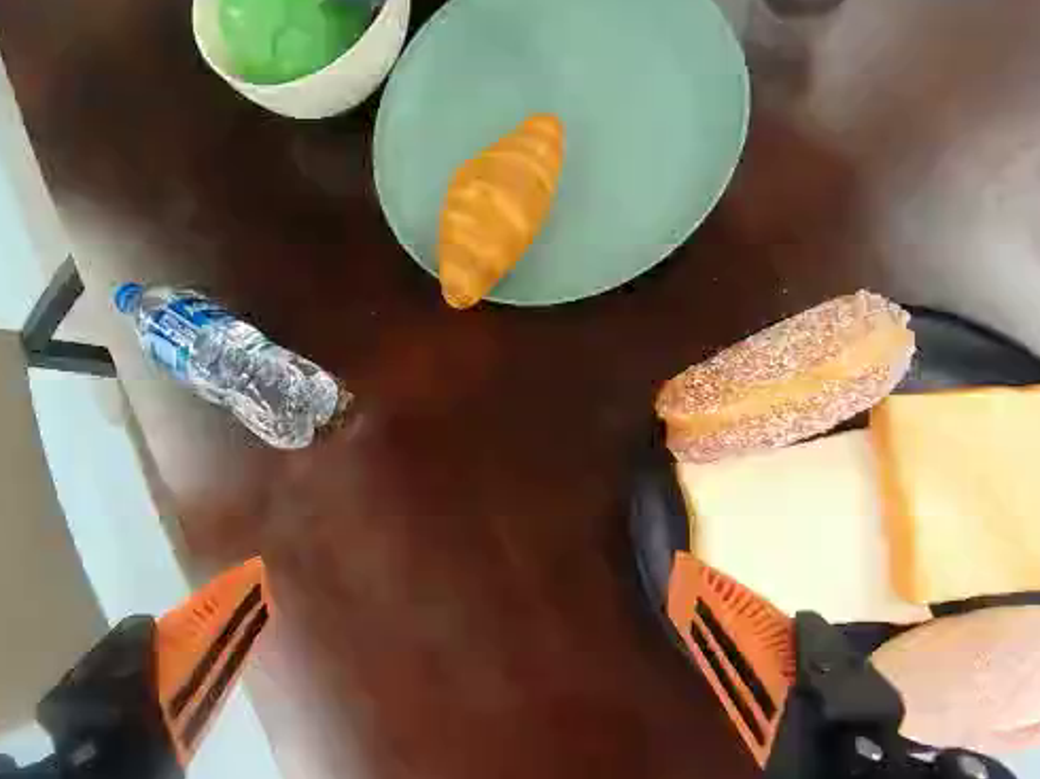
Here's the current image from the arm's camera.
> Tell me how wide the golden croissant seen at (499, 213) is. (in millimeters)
64 mm.
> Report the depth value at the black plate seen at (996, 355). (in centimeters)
27.8 cm.
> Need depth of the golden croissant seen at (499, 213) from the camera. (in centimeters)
31.5 cm.
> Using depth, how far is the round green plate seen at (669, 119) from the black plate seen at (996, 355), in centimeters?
24.3 cm.
